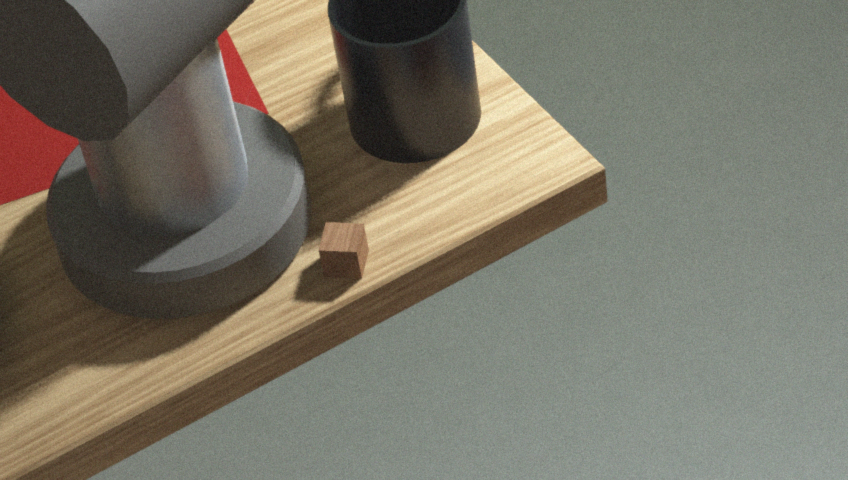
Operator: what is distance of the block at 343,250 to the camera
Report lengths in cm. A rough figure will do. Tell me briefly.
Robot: That's 108 centimeters.
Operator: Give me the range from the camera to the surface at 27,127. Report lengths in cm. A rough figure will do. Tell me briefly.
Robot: Approximately 121 centimeters.
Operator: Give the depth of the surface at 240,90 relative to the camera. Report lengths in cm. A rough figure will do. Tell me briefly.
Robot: Roughly 121 centimeters from the viewpoint.
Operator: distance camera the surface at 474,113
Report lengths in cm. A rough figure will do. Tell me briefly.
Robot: 116 centimeters, roughly.
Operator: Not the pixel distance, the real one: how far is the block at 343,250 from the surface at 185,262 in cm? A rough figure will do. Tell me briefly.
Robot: approx 8 centimeters
